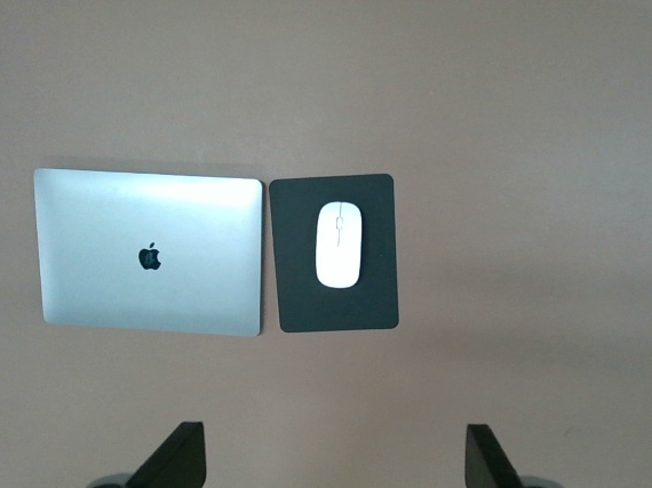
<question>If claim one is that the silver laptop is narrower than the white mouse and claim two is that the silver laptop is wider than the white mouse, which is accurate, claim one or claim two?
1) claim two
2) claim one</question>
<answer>1</answer>
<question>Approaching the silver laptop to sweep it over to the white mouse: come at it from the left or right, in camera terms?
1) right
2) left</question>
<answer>2</answer>
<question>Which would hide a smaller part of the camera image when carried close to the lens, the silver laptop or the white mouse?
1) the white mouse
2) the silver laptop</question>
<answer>1</answer>
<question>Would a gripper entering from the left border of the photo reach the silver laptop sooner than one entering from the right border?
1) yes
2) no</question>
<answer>1</answer>
